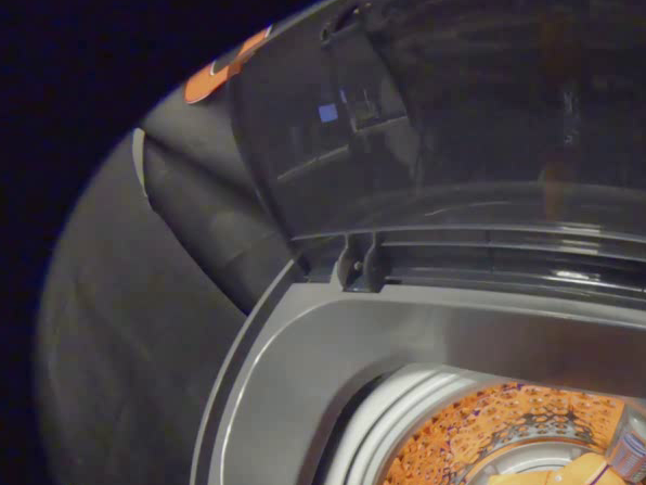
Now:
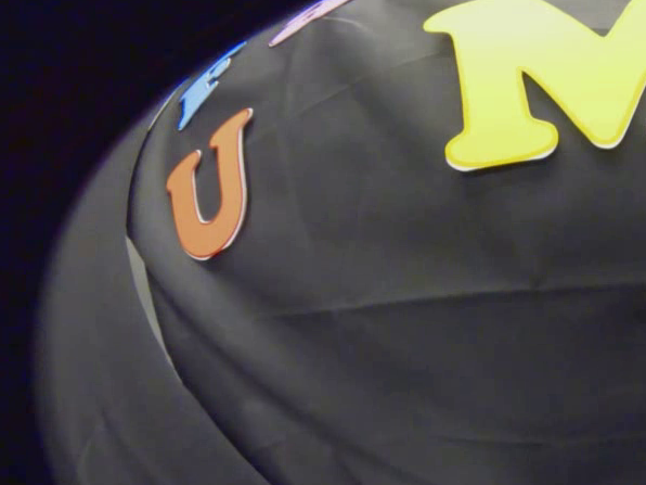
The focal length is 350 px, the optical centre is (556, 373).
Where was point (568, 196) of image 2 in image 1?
out of view
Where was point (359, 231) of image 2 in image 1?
out of view
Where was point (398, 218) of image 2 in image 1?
out of view
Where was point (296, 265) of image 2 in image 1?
out of view
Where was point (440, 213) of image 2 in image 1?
out of view
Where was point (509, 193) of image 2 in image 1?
out of view
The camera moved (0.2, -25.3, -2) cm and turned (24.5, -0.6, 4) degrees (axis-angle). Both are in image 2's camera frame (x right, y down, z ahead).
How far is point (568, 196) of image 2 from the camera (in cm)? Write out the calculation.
Match in image 1: out of view, so can't triangulate
Estimated depth ~ 27.0 cm
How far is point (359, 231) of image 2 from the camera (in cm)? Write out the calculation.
Match in image 1: out of view, so can't triangulate
Estimated depth ~ 29.8 cm
